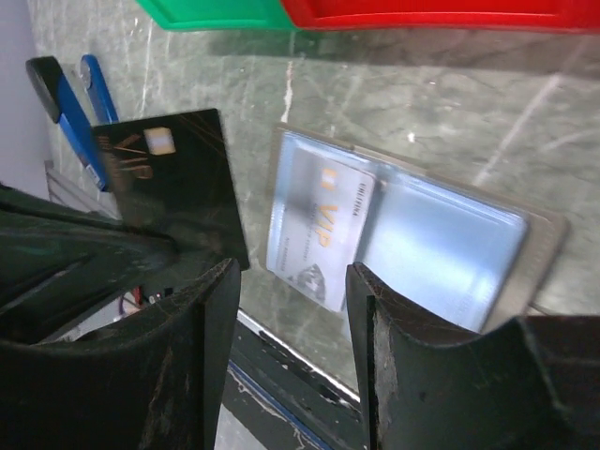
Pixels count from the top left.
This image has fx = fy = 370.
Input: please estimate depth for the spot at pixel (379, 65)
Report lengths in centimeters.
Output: Approximately 17.8 cm
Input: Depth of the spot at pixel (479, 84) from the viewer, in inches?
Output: Approximately 5.9 in
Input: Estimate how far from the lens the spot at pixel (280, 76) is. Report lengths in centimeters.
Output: Approximately 22.1 cm
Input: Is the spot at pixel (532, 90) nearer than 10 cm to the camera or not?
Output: Nope
